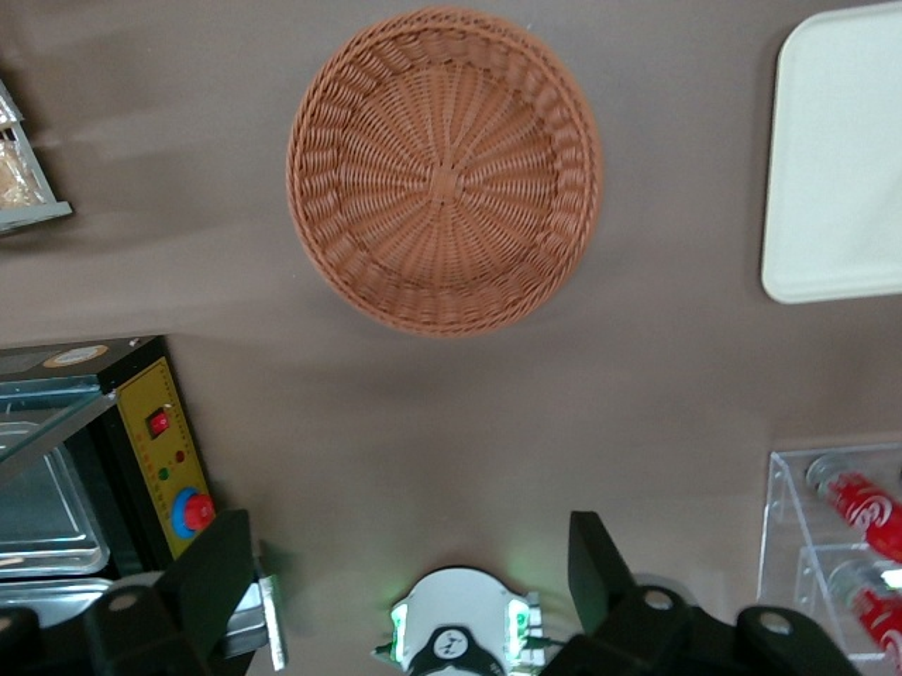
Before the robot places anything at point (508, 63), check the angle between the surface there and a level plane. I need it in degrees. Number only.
63

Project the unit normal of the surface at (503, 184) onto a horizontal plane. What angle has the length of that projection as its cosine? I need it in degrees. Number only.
88

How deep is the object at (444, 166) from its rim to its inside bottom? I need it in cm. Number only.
4.8

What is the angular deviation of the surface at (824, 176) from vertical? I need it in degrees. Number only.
90

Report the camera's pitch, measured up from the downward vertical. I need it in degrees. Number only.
20

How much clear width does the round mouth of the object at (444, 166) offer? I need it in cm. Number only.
27.4

